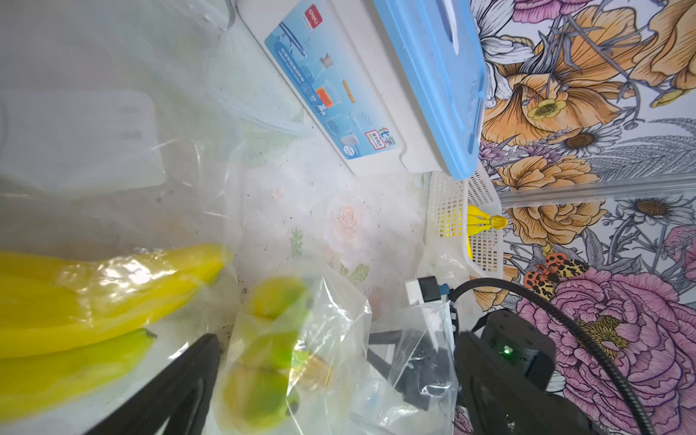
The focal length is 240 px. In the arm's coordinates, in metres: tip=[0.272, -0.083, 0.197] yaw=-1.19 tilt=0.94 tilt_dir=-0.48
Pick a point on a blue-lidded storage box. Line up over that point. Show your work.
Blue-lidded storage box: pixel (380, 124)
Going straight down, the gripper lands at: (193, 281)
Gap right in the picture ~ 0.174 m
Gap up in the picture ~ 0.167 m
Picture right, in the arm's axes = (cos(yaw), sin(yaw)) = (cos(-1.19), sin(-1.19)) = (0.372, -0.928)
Picture up, in the arm's axes = (-sin(yaw), cos(yaw)) = (0.928, 0.372)
Move = gap right * picture right + gap up * picture up = 0.174 * (0.372, -0.928) + 0.167 * (0.928, 0.372) = (0.220, -0.099) m
Target = tip + move = (0.272, -0.083) + (0.220, -0.099) = (0.492, -0.182) m
Distance to move = sqrt(0.220**2 + (-0.099)**2) = 0.241 m
Already lined up (within 0.02 m)? 0.241 >= 0.02, so no
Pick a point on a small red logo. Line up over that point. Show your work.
Small red logo: pixel (313, 16)
Going straight down, the gripper lands at: (193, 281)
Gap right in the picture ~ 0.072 m
Gap up in the picture ~ 0.242 m
Picture right, in the arm's axes = (cos(yaw), sin(yaw)) = (cos(-1.19), sin(-1.19)) = (0.372, -0.928)
Picture up, in the arm's axes = (-sin(yaw), cos(yaw)) = (0.928, 0.372)
Move = gap right * picture right + gap up * picture up = 0.072 * (0.372, -0.928) + 0.242 * (0.928, 0.372) = (0.251, 0.023) m
Target = tip + move = (0.272, -0.083) + (0.251, 0.023) = (0.523, -0.060) m
Distance to move = sqrt(0.251**2 + 0.023**2) = 0.252 m
Already lined up (within 0.02 m)? 0.252 >= 0.02, so no
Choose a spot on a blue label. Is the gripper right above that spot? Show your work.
Blue label: pixel (331, 90)
Going straight down, the gripper lands at: (193, 281)
Gap right in the picture ~ 0.125 m
Gap up in the picture ~ 0.205 m
Picture right, in the arm's axes = (cos(yaw), sin(yaw)) = (cos(-1.19), sin(-1.19)) = (0.372, -0.928)
Picture up, in the arm's axes = (-sin(yaw), cos(yaw)) = (0.928, 0.372)
Move = gap right * picture right + gap up * picture up = 0.125 * (0.372, -0.928) + 0.205 * (0.928, 0.372) = (0.237, -0.040) m
Target = tip + move = (0.272, -0.083) + (0.237, -0.040) = (0.509, -0.123) m
Distance to move = sqrt(0.237**2 + (-0.040)**2) = 0.240 m
Lined up (within 0.02 m)? 0.240 >= 0.02, so no
